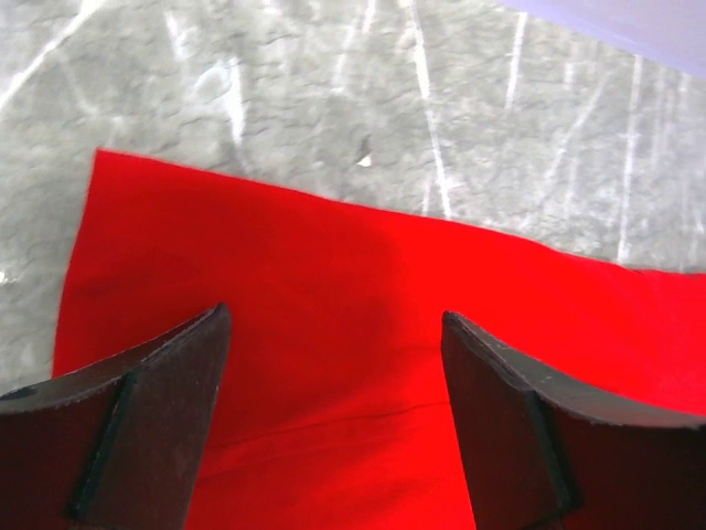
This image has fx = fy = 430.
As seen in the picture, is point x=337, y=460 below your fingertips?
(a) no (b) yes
b
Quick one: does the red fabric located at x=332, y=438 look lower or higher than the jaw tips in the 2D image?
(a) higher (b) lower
b
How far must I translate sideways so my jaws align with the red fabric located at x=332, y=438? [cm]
0.2 centimetres to the left.
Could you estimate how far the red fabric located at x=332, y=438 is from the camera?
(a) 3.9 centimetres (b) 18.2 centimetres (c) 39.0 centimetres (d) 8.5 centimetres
b
